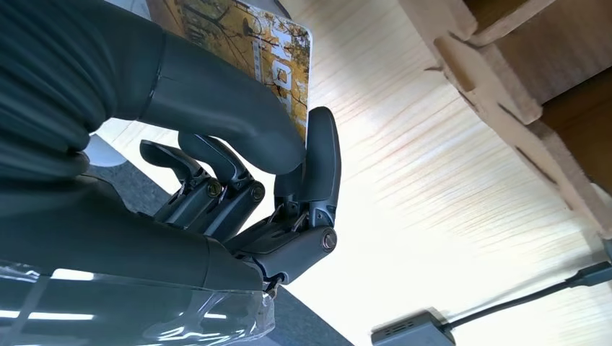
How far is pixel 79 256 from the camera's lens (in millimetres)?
64

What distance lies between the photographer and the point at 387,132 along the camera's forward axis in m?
0.20

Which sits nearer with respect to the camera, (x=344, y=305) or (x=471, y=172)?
(x=471, y=172)

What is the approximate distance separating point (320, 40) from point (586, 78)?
0.12m

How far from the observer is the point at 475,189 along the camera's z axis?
22.2cm

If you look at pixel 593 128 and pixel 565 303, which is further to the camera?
pixel 565 303

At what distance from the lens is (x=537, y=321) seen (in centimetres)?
29.4

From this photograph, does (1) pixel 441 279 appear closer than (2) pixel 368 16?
No

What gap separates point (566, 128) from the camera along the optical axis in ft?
0.32

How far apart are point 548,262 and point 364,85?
21.7 centimetres

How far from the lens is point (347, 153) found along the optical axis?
0.21 metres

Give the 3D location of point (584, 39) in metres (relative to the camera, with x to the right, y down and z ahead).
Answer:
(0.094, -0.046, 0.104)

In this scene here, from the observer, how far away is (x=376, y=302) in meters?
0.30

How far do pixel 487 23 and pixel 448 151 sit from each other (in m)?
0.15

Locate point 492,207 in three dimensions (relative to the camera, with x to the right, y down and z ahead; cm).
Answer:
(13.9, 2.2, 22.9)

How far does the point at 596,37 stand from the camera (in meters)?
0.10

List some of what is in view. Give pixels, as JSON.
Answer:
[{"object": "room key card", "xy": [248, 45]}]

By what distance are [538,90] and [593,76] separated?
0.02 meters
